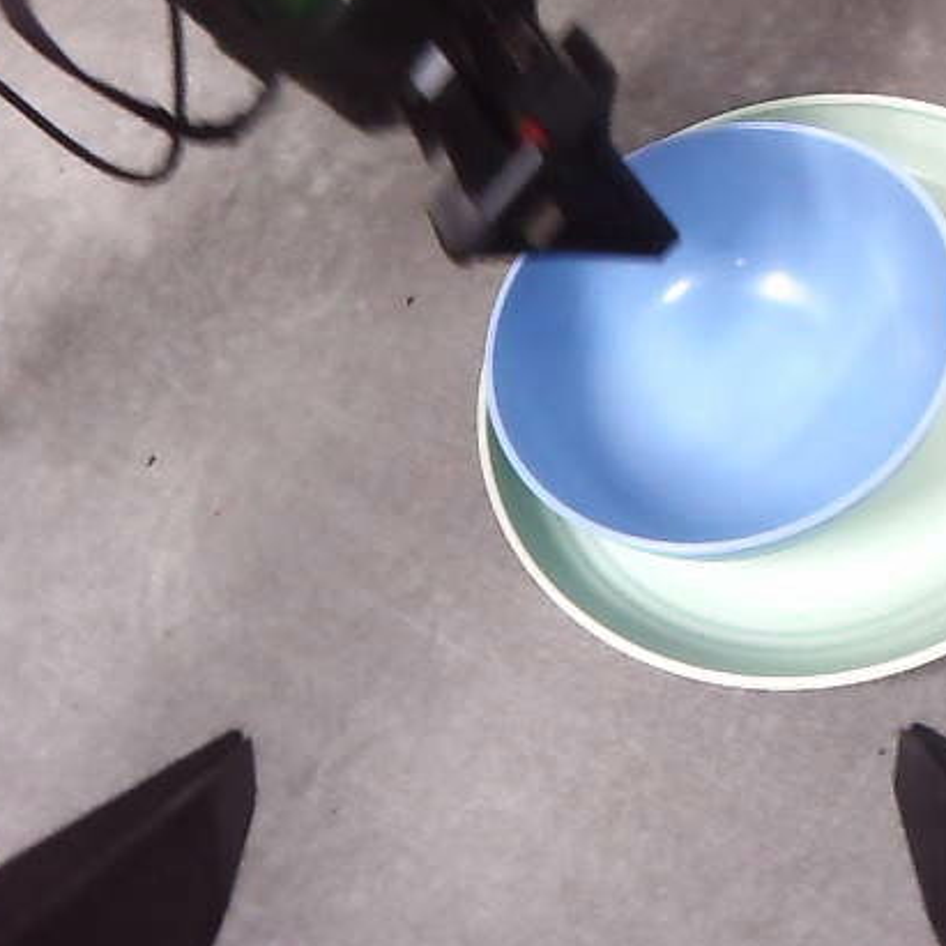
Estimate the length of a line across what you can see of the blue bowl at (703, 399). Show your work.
Actual span ≈ 13.6 cm
Opposite edges: (554, 509), (907, 178)
Span in the image = sqrt((907 - 554)^2 + (509 - 178)^2) = 484 px
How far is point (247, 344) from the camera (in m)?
0.42
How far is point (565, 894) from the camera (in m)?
0.31
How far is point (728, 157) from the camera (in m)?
0.32
